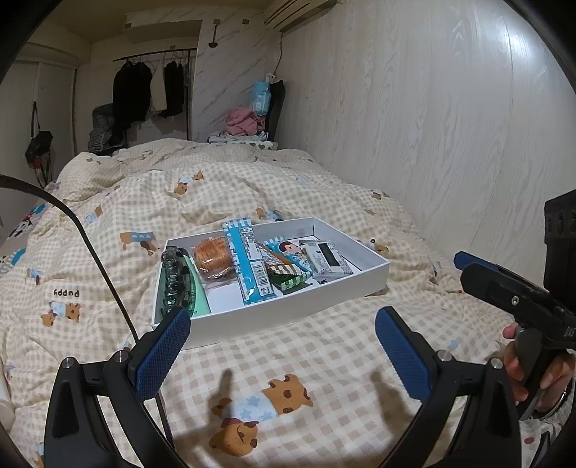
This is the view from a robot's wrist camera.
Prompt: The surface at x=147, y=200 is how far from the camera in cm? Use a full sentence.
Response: The z-distance from the camera to the surface at x=147, y=200 is 39.4 cm.

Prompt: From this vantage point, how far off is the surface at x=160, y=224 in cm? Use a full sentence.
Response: From the lens, the surface at x=160, y=224 is about 38.5 cm away.

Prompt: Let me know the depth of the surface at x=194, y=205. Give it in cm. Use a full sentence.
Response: The distance between the lens and the surface at x=194, y=205 is 40.3 cm.

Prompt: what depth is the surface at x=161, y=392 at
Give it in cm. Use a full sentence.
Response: The camera sees the surface at x=161, y=392 at a depth of 13.4 cm.

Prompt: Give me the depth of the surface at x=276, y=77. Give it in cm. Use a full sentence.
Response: The estimated depth of the surface at x=276, y=77 from the camera is 141.4 cm.

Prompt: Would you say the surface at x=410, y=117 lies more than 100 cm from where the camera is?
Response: no

